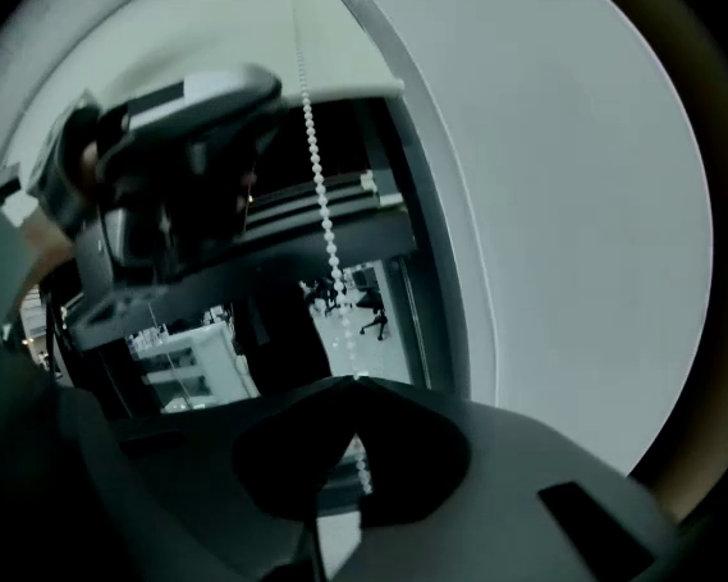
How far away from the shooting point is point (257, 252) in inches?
9.69

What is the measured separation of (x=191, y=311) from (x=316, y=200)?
0.260 m

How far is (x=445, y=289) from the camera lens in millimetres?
258

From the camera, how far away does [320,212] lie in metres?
0.243

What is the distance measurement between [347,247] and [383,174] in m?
0.116

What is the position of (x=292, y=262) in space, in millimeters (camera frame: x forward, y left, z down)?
(258, 100, -39)

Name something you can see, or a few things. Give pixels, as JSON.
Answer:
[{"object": "bead chain", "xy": [326, 235]}]

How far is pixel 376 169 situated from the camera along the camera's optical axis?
0.242 meters

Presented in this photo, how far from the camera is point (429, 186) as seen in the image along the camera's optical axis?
227mm

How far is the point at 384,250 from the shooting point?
0.277 meters

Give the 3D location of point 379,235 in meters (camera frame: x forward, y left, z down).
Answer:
(0.273, -0.023, -0.080)

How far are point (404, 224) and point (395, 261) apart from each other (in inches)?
4.34

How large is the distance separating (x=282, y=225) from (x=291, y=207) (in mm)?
28

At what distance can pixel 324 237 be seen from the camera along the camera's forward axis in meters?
0.257

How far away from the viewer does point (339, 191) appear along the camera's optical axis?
0.809ft
